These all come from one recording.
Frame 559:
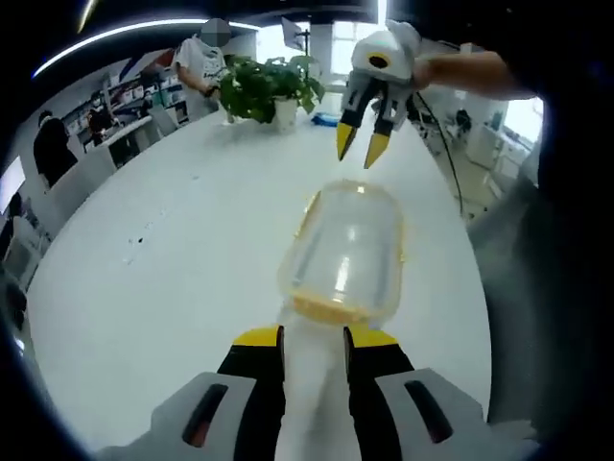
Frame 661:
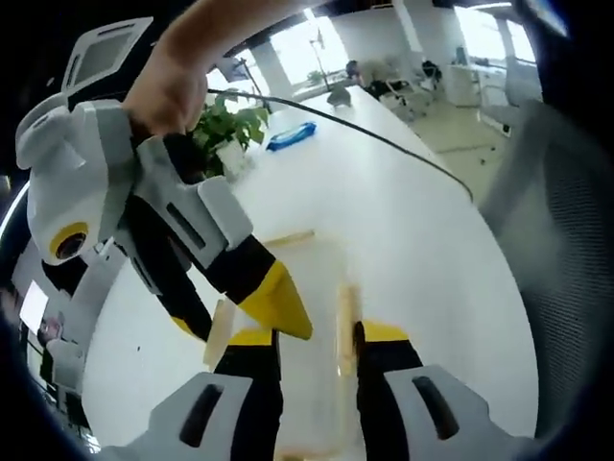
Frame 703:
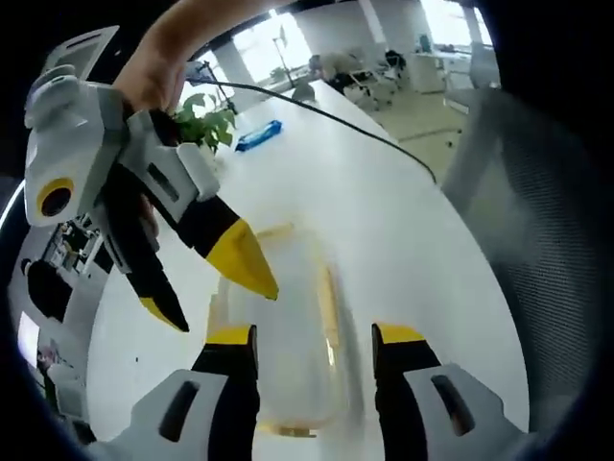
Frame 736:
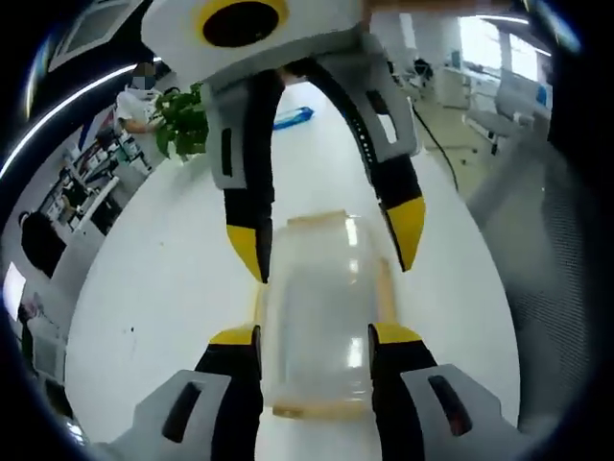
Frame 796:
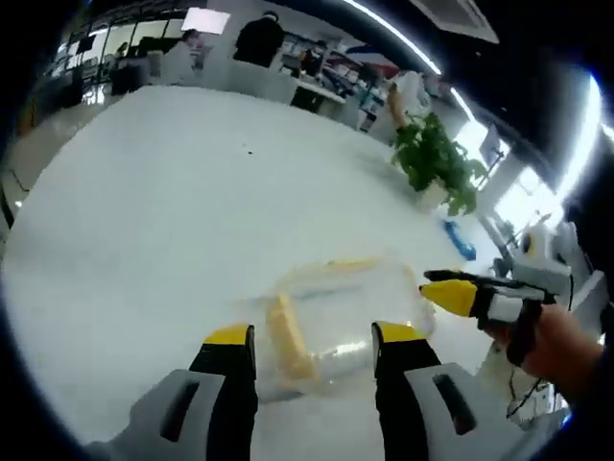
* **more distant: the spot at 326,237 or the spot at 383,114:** the spot at 383,114
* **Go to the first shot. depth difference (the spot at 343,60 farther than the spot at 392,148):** 2381 mm
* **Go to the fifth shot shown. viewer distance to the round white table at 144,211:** 198 mm
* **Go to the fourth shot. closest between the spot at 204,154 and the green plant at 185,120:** the green plant at 185,120
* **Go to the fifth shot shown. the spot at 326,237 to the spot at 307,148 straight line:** 331 mm
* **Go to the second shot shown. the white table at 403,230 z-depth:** 235 mm
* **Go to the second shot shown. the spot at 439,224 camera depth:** 218 mm
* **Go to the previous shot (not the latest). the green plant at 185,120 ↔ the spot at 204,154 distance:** 265 mm
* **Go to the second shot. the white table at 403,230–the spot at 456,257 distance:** 76 mm
